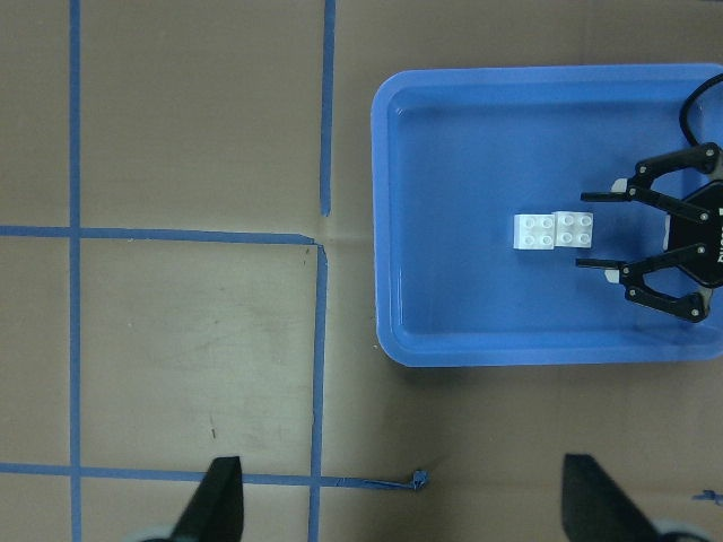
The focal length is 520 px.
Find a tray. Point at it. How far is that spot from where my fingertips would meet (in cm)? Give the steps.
Where the fingertips would meet: pixel (405, 460), depth ≈ 16.0 cm
Tray: pixel (476, 147), depth ≈ 49.2 cm
Ahead = object depth - fingertip depth = 49.2 - 16.0 = 33.2 cm
Right of the fingertips ≈ 9.1 cm
Down from the fingertips ≈ -17.4 cm
Distance = √(ahead² + right² + down²) = √(33.2² + 9.1² + (-17.4)²) = 38.6 cm
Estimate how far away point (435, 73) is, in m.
0.456
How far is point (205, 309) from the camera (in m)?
0.508
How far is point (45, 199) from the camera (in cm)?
50.3
